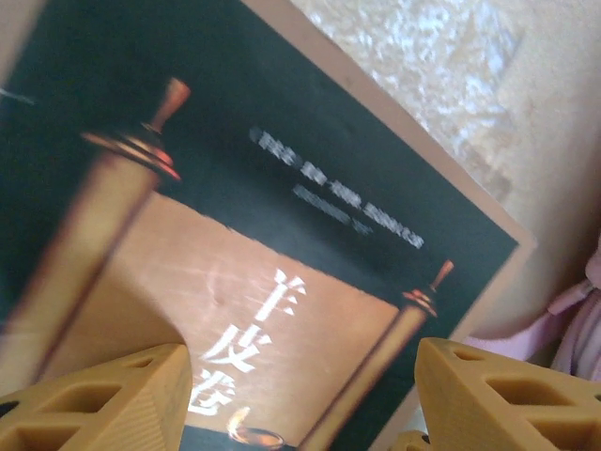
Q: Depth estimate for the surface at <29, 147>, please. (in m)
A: roughly 0.068 metres
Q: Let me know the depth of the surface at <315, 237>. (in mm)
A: roughly 95 millimetres
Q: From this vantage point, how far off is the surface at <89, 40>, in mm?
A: roughly 65 millimetres
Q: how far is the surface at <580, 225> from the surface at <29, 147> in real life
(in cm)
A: roughly 19.7 centimetres
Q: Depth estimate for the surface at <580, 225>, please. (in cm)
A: roughly 15.9 centimetres
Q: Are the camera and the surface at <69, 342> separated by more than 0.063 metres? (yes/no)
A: yes
